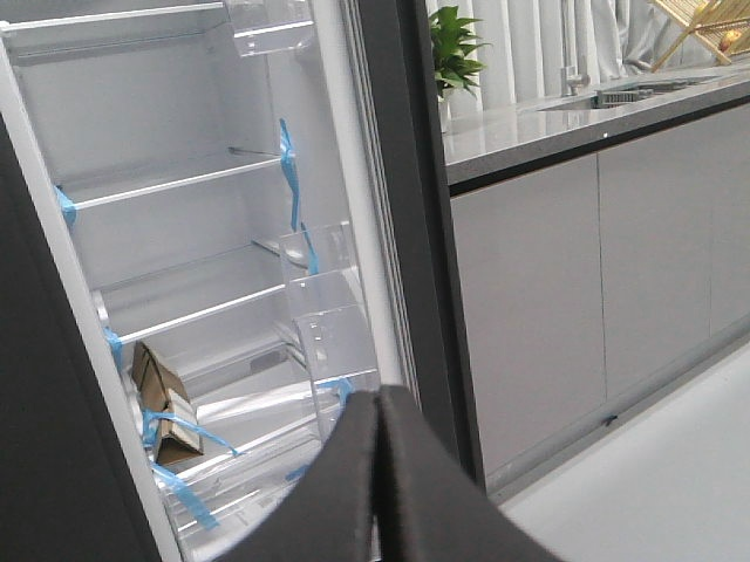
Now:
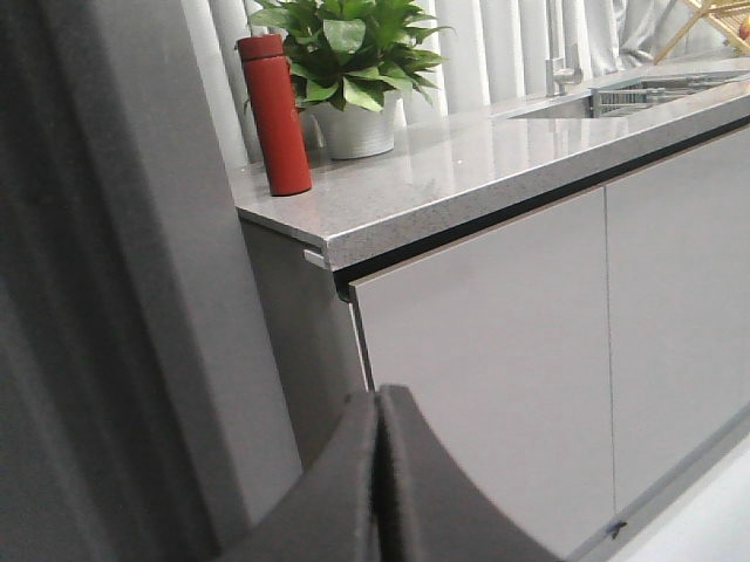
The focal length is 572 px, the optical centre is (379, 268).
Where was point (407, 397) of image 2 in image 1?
on the gripper
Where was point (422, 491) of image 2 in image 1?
on the gripper
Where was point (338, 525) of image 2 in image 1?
on the gripper
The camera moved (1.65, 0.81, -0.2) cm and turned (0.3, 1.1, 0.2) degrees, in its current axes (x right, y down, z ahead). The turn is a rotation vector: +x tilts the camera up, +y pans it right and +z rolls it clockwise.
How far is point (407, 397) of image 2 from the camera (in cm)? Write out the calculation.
In image 1: it moves with the camera, so can't triangulate
Estimated depth: about 10.5 cm
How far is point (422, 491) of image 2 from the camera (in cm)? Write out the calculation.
In image 1: it moves with the camera, so can't triangulate
Estimated depth: about 7.6 cm
